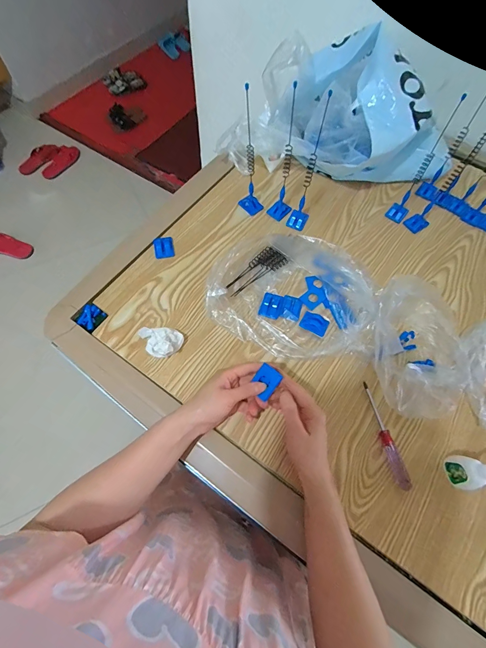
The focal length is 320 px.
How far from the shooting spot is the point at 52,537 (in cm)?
31.7

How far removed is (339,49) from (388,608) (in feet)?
3.23

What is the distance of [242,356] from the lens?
0.51 m

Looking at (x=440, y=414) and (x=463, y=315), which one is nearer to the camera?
(x=440, y=414)

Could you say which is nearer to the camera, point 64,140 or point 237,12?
point 237,12

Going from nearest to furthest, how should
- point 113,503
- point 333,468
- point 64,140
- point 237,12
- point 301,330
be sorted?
point 113,503
point 333,468
point 301,330
point 237,12
point 64,140

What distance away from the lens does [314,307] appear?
0.56 meters

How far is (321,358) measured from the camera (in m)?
0.52

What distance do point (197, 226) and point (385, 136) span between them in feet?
1.24

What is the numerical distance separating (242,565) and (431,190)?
0.76 m

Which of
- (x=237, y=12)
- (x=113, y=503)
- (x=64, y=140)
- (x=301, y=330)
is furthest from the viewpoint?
(x=64, y=140)

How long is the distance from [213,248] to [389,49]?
0.48 m

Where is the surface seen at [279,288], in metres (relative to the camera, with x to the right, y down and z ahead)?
(0.066, -0.064, 0.569)

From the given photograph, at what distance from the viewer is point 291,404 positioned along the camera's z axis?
0.41 meters

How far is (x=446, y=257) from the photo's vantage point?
0.62m

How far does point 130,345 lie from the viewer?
51.5 centimetres

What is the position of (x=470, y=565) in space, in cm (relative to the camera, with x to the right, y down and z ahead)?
(29.1, 31.0, 40.7)

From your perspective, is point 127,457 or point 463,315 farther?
point 463,315

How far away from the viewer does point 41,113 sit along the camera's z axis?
1993 mm

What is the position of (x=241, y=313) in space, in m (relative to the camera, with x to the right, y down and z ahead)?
(-0.002, -0.018, 0.541)

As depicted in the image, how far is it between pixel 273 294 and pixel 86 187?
5.780ft

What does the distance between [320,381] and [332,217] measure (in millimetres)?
348

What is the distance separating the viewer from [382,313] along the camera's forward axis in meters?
0.46
